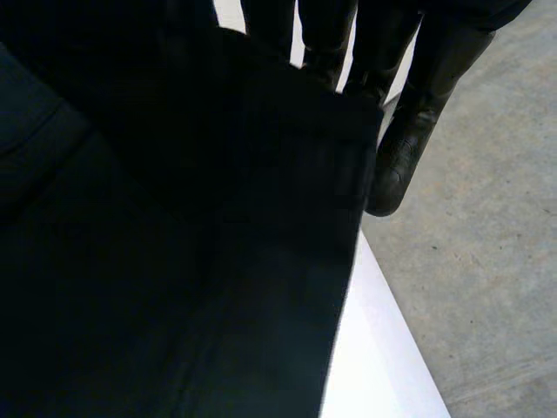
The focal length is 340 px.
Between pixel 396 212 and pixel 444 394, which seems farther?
pixel 396 212

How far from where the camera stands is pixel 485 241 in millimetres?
536

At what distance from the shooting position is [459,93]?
2.247ft

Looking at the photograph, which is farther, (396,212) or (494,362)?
(396,212)

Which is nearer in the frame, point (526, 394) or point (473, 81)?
point (526, 394)

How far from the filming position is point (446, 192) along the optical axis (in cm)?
61.5

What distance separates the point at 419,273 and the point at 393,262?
0.172ft

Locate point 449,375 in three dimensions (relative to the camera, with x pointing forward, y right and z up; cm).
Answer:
(48.9, 25.1, -24.4)

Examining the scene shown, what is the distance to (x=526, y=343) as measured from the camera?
0.450 m

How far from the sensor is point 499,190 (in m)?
0.556

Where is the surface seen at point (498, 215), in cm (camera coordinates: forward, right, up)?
(54.0, 35.4, -1.5)

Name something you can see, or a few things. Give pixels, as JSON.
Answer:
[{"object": "cloth", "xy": [174, 262]}]

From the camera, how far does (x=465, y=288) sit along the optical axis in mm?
526

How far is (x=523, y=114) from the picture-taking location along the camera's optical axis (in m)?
0.583

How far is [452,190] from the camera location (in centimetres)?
60.9

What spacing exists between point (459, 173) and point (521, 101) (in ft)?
0.533

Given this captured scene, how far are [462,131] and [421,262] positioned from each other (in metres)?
0.265

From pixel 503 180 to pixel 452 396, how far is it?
344 millimetres
